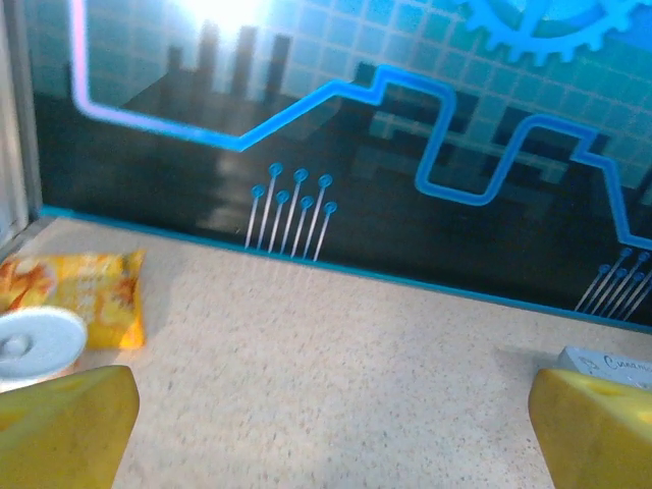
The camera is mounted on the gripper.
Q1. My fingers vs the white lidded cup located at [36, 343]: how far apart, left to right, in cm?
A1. left: 22.7 cm

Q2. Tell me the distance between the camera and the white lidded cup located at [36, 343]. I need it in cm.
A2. 30.1 cm

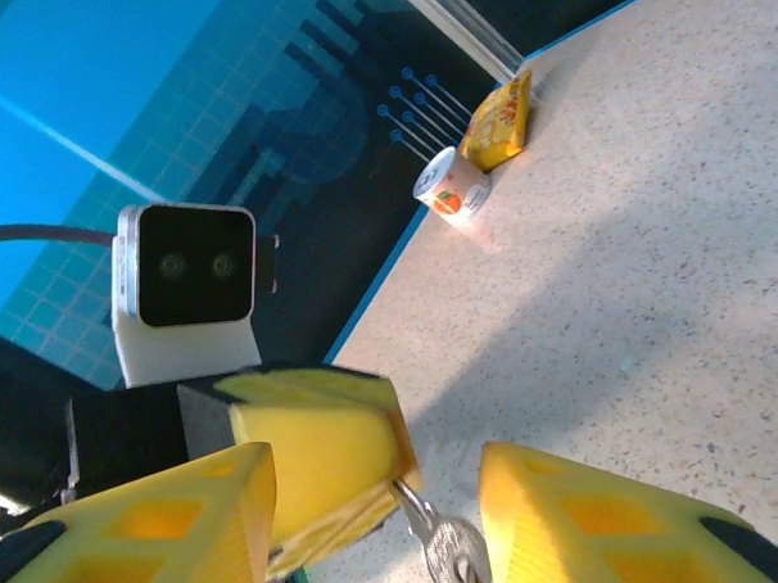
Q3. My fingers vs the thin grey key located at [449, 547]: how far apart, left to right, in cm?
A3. right: 1.5 cm

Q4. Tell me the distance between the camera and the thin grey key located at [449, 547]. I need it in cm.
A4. 10.0 cm

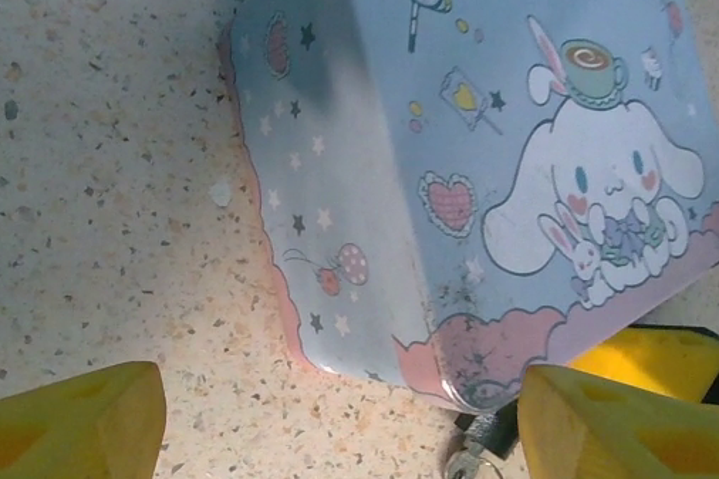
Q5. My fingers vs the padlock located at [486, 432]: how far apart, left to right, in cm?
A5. right: 5.7 cm

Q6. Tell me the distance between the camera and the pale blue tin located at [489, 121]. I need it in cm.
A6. 14.5 cm

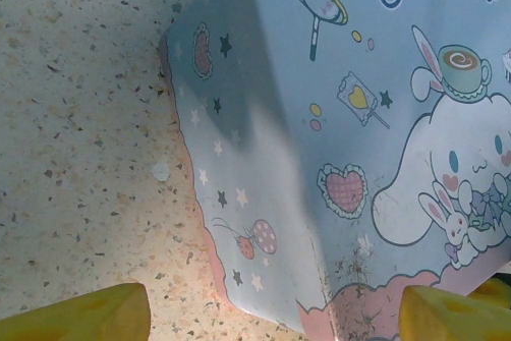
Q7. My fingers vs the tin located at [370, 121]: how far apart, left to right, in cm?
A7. right: 2.9 cm

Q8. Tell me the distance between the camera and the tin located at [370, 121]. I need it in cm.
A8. 12.1 cm

